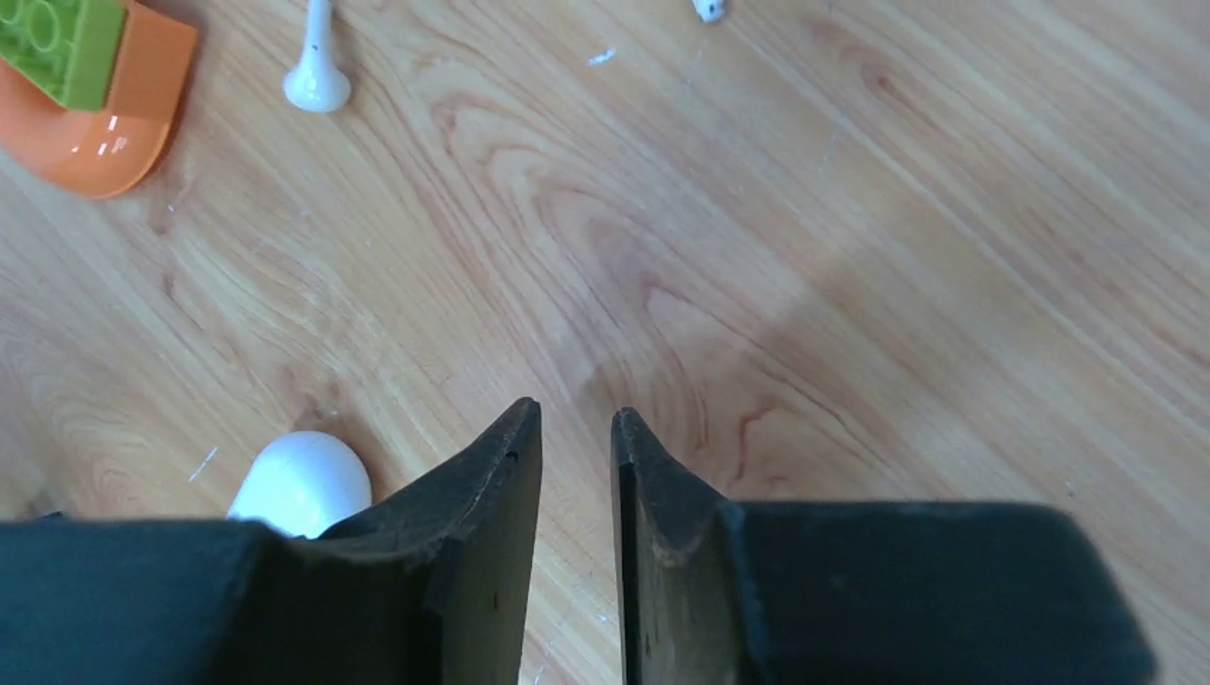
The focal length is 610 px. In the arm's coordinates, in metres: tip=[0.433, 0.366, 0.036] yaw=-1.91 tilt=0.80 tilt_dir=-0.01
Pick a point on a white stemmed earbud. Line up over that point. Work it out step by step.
White stemmed earbud: pixel (317, 86)
Going straight down, the gripper lands at: (596, 399)
Offset right in the picture ≈ -0.074 m
Offset up in the picture ≈ 0.084 m
Picture right, in the arm's axes = (cos(yaw), sin(yaw)) = (cos(-1.91), sin(-1.91)) = (-0.333, -0.943)
Picture up, in the arm's axes = (-sin(yaw), cos(yaw)) = (0.943, -0.333)
Move = offset right × picture right + offset up × picture up = -0.074 × (-0.333, -0.943) + 0.084 × (0.943, -0.333) = (0.104, 0.042) m
New position = tip + move = (0.433, 0.366) + (0.104, 0.042) = (0.537, 0.408) m
Length of the move = √(0.104² + 0.042²) = 0.112 m
Lined up before moving (within 0.02 m)? 0.112 ≥ 0.02, so no
